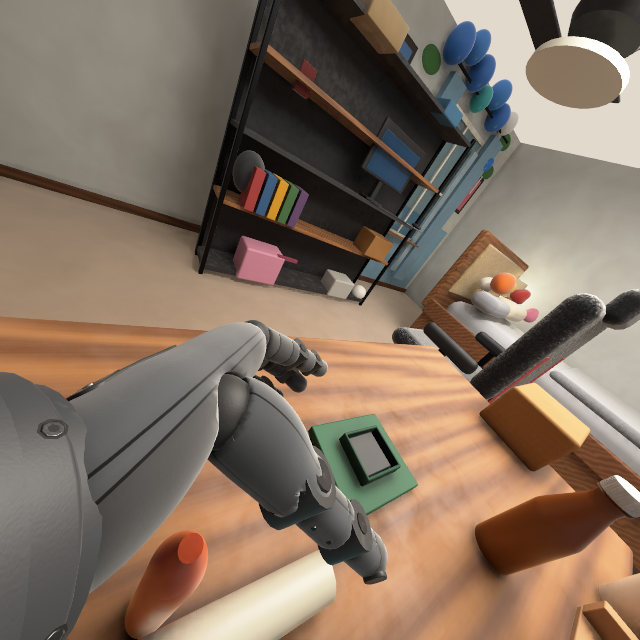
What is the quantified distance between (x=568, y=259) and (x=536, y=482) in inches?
150.46

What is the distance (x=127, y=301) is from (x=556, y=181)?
486.3 cm

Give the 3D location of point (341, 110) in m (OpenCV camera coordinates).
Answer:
(0.145, -1.414, 1.670)

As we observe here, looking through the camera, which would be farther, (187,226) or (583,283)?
(583,283)

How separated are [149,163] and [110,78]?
1.672ft

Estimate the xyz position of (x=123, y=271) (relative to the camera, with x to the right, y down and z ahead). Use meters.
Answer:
(-1.289, -0.318, 1.623)

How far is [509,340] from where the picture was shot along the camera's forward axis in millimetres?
2305

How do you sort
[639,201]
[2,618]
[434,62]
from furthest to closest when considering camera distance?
[639,201]
[434,62]
[2,618]

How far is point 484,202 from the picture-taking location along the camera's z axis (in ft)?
12.70

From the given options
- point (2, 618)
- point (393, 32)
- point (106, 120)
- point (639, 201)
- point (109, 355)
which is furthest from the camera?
point (639, 201)

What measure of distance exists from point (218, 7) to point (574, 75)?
7.209ft

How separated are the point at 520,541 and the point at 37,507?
0.44 m

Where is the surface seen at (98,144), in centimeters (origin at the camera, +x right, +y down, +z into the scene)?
(-168.2, -133.3, 188.0)

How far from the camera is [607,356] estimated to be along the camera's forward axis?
8.962 feet

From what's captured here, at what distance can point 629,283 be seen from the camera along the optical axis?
2.66 metres

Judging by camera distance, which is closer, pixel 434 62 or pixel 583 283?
pixel 434 62

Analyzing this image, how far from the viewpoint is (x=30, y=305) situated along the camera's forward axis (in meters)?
1.16

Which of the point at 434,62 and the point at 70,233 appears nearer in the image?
the point at 70,233

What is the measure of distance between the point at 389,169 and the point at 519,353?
1.84 metres

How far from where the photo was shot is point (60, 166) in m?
1.87

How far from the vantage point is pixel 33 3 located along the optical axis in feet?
4.64

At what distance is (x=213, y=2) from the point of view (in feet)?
5.47

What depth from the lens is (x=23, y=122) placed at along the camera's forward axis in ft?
5.48
